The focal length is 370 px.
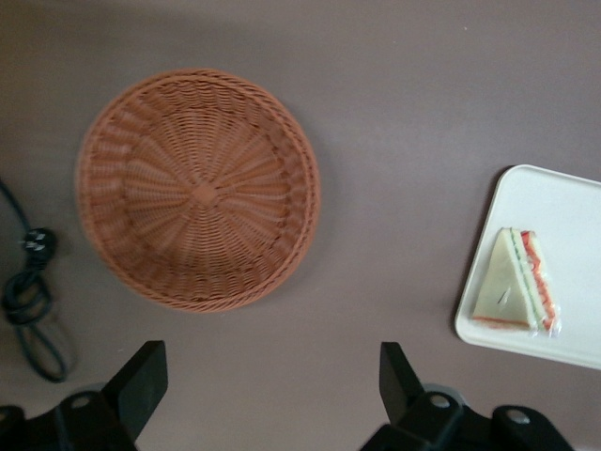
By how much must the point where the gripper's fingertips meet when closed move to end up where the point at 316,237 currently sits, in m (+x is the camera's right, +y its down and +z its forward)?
(0.031, -0.043, 0.342)

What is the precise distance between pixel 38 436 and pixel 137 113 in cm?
41.7

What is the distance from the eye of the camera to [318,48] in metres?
0.464

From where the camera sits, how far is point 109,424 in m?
0.092

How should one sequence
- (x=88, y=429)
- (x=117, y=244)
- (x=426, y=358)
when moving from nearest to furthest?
(x=88, y=429) → (x=117, y=244) → (x=426, y=358)

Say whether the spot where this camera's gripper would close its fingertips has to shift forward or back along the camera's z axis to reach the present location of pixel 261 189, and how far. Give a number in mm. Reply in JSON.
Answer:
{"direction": "forward", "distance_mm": 320}

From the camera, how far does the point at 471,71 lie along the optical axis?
0.475 m

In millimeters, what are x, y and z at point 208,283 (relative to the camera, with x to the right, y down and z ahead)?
(-126, 71, 487)

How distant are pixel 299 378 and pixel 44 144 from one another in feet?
1.560

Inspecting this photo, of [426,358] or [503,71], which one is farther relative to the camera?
[426,358]

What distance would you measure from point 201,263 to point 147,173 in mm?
138

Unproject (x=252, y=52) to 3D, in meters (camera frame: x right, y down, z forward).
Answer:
(-0.065, -0.227, 0.462)

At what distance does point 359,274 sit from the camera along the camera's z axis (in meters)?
0.517

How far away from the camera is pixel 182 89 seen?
434 mm

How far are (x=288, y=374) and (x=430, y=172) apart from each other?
35.5cm

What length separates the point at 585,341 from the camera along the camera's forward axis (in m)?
0.546

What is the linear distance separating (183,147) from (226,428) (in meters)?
0.419

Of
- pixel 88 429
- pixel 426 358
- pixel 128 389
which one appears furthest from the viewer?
pixel 426 358

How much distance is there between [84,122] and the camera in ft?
1.543

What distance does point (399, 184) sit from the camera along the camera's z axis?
0.497 metres

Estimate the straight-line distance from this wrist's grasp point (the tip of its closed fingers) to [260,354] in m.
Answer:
0.395

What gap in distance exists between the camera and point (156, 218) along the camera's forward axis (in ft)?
1.594

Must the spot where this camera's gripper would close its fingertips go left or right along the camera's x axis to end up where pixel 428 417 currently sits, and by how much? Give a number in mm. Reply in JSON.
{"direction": "right", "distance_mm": 46}

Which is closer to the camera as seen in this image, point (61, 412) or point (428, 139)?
point (61, 412)

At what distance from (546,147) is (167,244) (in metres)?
0.532

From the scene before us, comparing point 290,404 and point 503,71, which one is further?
point 290,404

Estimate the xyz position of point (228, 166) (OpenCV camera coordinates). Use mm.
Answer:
(-97, -83, 477)
